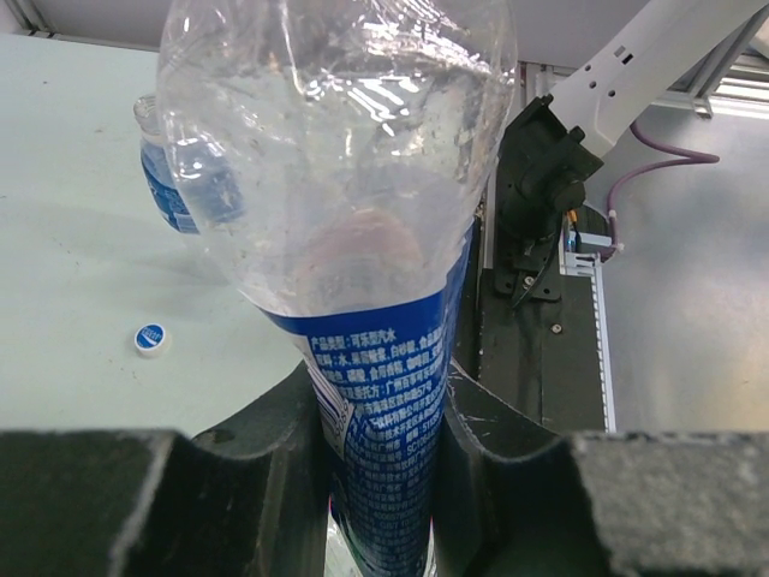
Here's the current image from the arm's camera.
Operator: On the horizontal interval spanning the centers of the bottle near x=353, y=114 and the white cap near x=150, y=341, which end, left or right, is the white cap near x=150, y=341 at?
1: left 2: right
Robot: 1
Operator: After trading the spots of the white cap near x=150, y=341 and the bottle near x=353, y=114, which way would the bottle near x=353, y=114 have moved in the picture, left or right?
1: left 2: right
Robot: 1
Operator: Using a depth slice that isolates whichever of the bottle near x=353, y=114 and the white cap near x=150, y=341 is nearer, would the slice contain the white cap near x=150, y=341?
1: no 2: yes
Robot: 1
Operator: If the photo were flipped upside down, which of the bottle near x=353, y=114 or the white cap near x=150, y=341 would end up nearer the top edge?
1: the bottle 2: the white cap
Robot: 2
